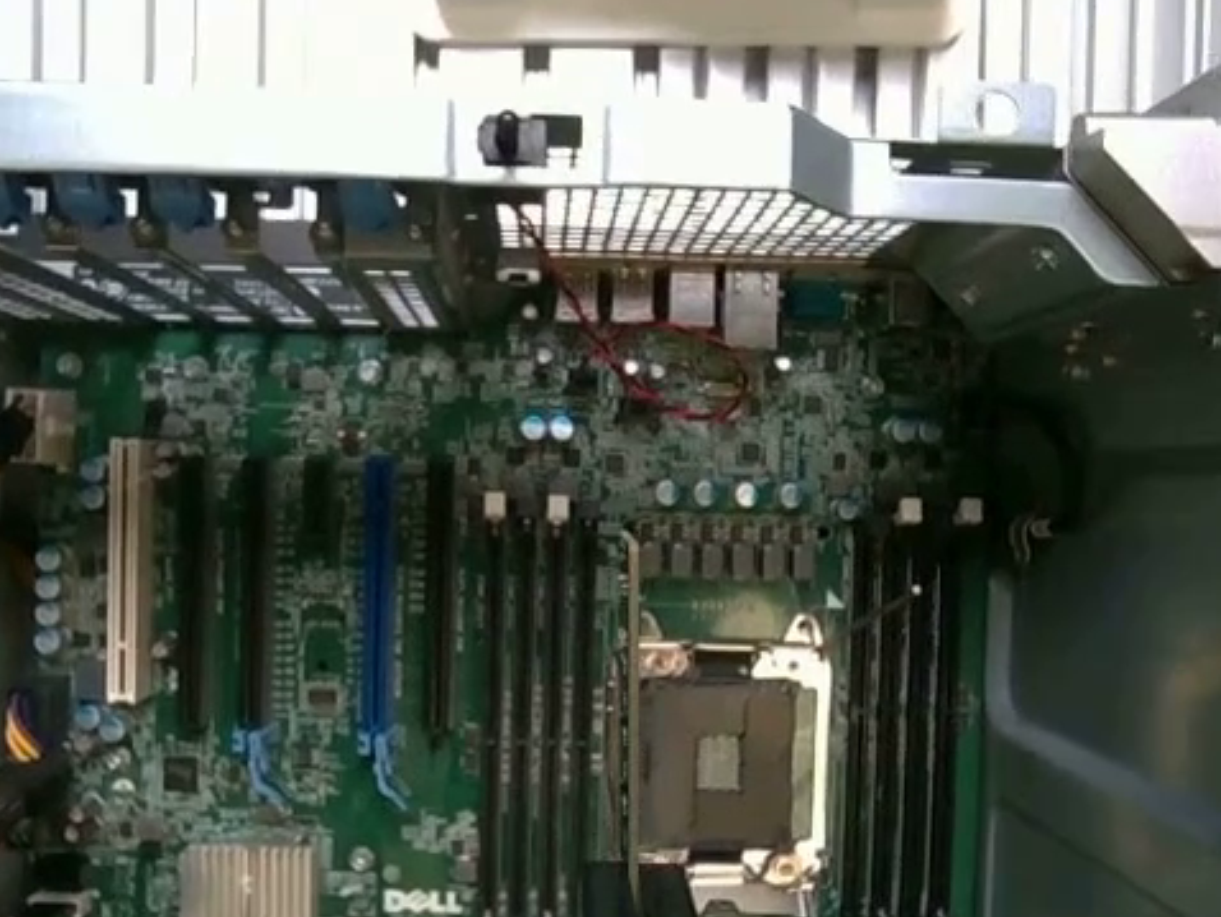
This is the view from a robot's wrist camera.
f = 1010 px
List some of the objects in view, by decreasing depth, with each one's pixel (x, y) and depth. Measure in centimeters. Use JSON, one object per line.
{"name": "thin red wire", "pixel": [604, 341], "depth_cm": 33.8}
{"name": "beige plastic part", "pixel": [131, 486], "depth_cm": 32.4}

